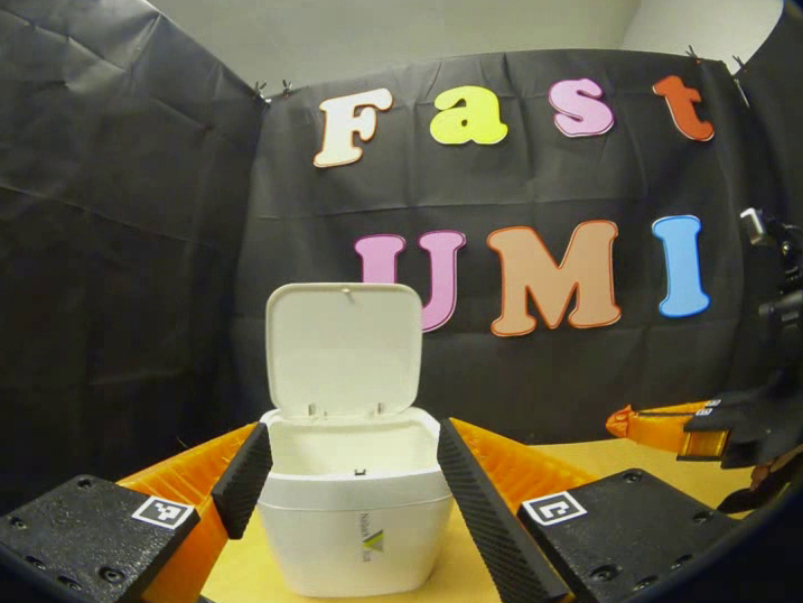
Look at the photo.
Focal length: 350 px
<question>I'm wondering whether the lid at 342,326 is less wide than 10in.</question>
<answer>Yes.</answer>
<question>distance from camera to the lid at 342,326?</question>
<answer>Depth: 43.3cm.</answer>
